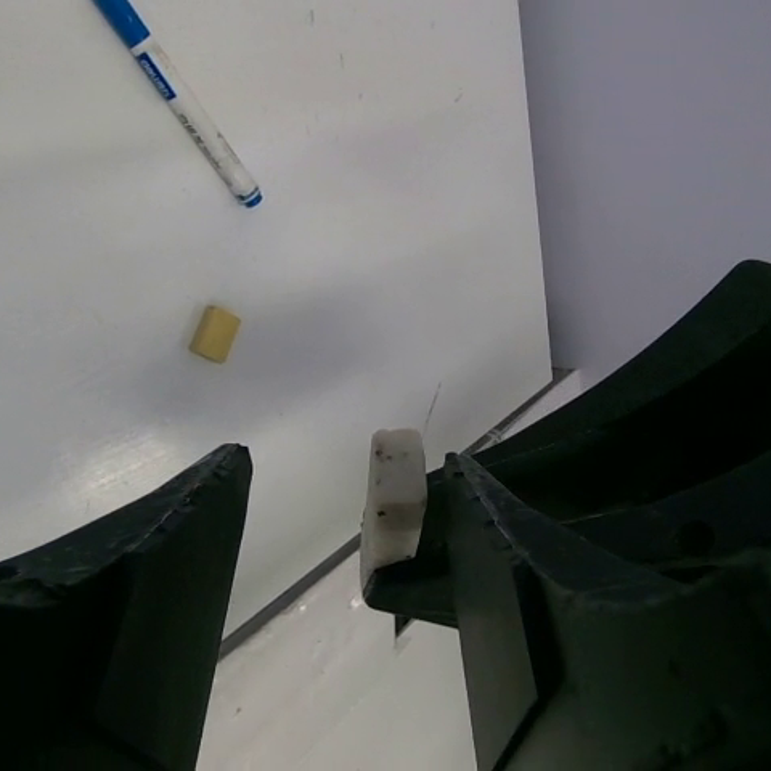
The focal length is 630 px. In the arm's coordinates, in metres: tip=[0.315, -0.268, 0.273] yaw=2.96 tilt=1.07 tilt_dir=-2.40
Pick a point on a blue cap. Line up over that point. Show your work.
Blue cap: at (130, 28)
Where the gripper would land: (342, 461)
Offset right in the image ≈ 0.074 m, ignoring height (the point only appears left of the landing spot because of the viewpoint)
Offset up in the image ≈ 0.193 m
Image right, in the arm's axes = (cos(yaw), sin(yaw)) = (cos(2.96), sin(2.96)) = (-0.984, 0.181)
Image up, in the arm's axes = (-sin(yaw), cos(yaw)) = (-0.181, -0.984)
Move = offset right × image right + offset up × image up = 0.074 × (-0.984, 0.181) + 0.193 × (-0.181, -0.984) = (-0.108, -0.177) m
New position = tip + move = (0.315, -0.268) + (-0.108, -0.177) = (0.207, -0.445) m
Distance to move = √((-0.108)² + (-0.177)²) = 0.207 m
Lined up to begin with (within 0.02 m)? 0.207 ≥ 0.02, so no
